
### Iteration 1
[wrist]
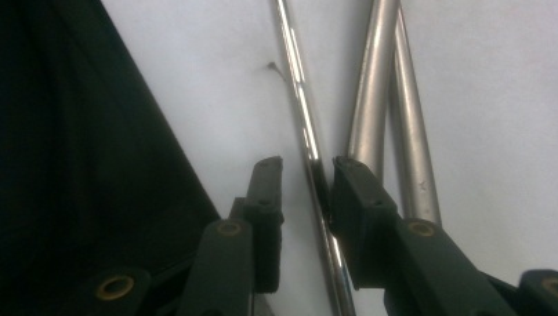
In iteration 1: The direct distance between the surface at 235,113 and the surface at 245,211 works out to 0.053 metres.
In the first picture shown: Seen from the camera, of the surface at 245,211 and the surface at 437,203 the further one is the surface at 437,203.

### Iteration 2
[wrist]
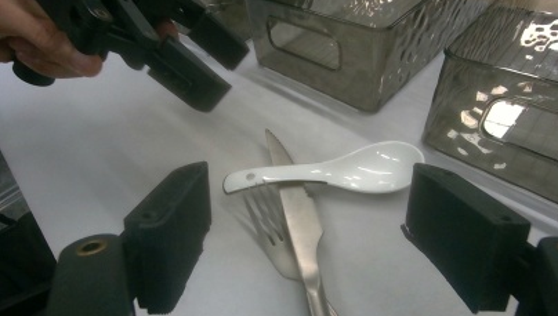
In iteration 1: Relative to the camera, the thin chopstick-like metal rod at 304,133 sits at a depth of 0.120 metres.
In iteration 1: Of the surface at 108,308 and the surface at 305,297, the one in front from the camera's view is the surface at 108,308.
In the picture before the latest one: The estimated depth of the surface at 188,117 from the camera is 0.117 metres.
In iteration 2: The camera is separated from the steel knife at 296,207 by 0.190 metres.
